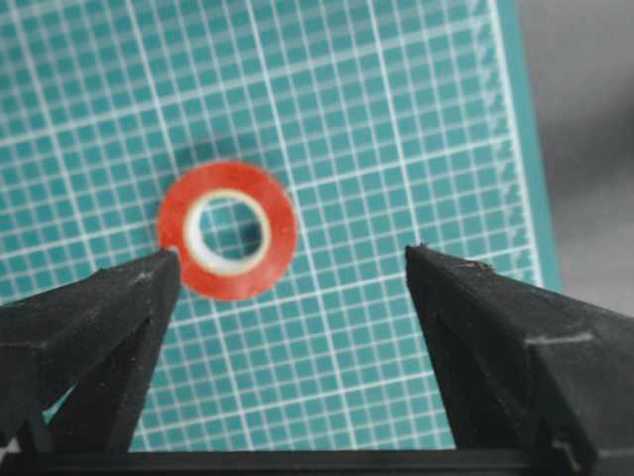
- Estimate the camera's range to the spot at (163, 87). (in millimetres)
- 280 millimetres
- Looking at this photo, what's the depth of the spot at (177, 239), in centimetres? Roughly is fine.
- 28 centimetres
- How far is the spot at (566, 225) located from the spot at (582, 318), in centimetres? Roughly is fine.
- 20 centimetres
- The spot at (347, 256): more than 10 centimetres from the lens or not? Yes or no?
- yes
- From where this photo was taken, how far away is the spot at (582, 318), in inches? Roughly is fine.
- 4 inches
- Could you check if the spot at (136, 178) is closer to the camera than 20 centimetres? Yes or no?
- no
